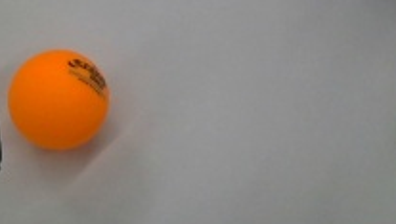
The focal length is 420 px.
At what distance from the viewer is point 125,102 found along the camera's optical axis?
196 mm

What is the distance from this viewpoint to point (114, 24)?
21.2cm

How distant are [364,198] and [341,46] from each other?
89 mm

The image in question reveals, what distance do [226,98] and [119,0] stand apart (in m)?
0.078

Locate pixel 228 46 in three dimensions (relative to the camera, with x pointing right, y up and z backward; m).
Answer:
(0.016, 0.036, -0.229)

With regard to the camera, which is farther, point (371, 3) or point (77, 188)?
point (371, 3)

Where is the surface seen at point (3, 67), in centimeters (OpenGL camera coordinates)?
(-9.1, 2.0, -18.4)

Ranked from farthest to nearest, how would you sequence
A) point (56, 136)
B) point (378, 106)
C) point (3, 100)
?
point (378, 106)
point (3, 100)
point (56, 136)

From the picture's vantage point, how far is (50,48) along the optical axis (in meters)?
0.195

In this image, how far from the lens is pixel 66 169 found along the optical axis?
17.6cm

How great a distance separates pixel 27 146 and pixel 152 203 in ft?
0.194

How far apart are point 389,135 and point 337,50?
55 millimetres

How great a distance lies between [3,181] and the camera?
0.166 metres

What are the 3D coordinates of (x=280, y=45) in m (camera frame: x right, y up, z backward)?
(0.046, 0.039, -0.241)

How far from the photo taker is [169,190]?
187 millimetres

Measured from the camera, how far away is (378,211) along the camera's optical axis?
217 millimetres

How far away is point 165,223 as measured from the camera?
181 mm

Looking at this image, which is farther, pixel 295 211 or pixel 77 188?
pixel 295 211

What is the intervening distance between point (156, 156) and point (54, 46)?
0.073 meters

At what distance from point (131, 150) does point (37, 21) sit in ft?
0.264

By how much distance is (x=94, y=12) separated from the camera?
8.30 inches

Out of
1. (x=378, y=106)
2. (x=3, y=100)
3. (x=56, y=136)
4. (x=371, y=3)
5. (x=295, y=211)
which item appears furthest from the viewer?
(x=371, y=3)

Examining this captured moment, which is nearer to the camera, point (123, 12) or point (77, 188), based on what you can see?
point (77, 188)
